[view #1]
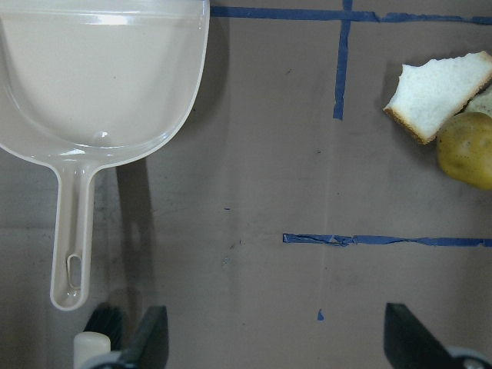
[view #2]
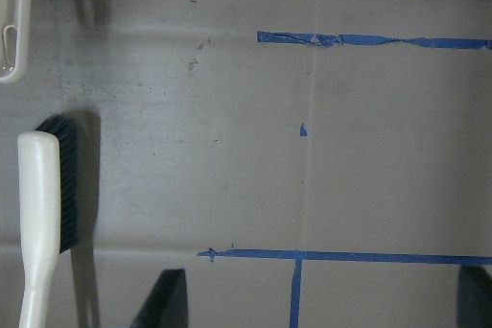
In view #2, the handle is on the left.
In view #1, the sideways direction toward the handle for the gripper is left.
